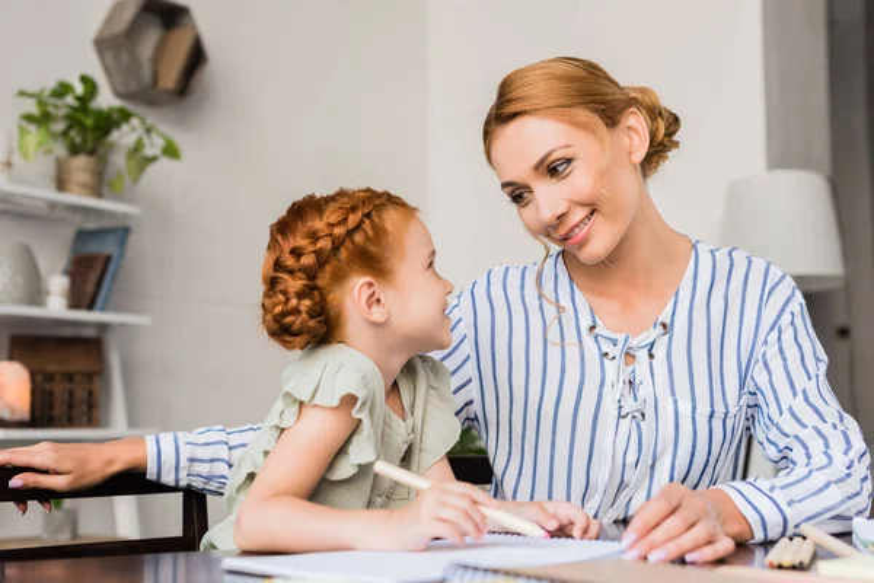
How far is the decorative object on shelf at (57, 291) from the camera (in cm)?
290.4
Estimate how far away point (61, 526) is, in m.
2.805
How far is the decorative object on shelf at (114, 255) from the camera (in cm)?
301.8
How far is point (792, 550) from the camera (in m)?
0.819
